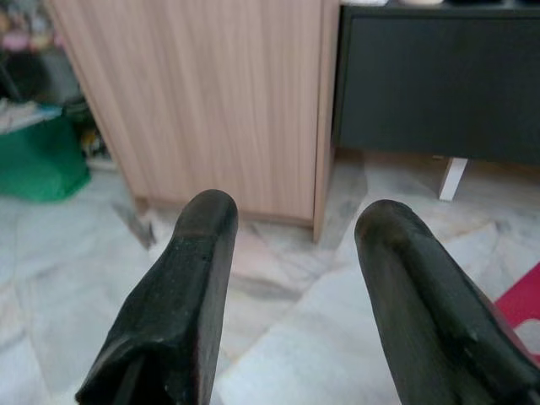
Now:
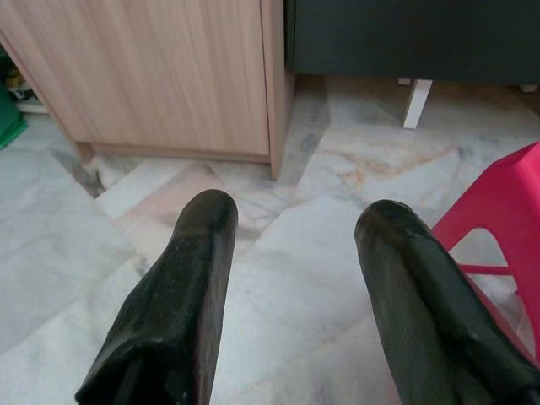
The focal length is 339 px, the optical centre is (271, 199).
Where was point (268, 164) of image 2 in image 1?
[310, 227]
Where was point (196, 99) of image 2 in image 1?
[251, 166]
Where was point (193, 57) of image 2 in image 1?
[254, 132]
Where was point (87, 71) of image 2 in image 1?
[158, 138]
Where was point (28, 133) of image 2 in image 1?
[92, 186]
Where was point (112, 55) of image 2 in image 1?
[183, 127]
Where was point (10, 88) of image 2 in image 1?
[83, 144]
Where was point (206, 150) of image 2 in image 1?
[253, 212]
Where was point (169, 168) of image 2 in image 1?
hidden
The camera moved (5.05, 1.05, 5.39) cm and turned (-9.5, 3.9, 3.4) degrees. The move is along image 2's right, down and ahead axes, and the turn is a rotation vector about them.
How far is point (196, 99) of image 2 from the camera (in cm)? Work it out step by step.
In image 1: (251, 166)
Lens distortion: small
With the camera's turn undone = (251, 166) rotated by (9.5, -3.9, -3.4) degrees = (223, 109)
Disparity in x = 223 - 196 = 27 px
Pixels from centre = 223 - 271 = -48 px
Depth = (focal length * move right - pixels from centre * move ahead) / disparity = (339 * 5.05 - (-48) * 5.39) / 27 = (1711.95 - (-258.72)) / 27 = 1970.67 / 27 = 73.0 cm
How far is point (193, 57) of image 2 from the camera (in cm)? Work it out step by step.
In image 1: (254, 132)
Lens distortion: small
With the camera's turn undone = (254, 132) rotated by (9.5, -3.9, -3.4) degrees = (223, 72)
Disparity in x = 223 - 193 = 30 px
Pixels from centre = 223 - 271 = -48 px
Depth = (focal length * move right - pixels from centre * move ahead) / disparity = (339 * 5.05 - (-48) * 5.39) / 30 = (1711.95 - (-258.72)) / 30 = 1970.67 / 30 = 65.7 cm
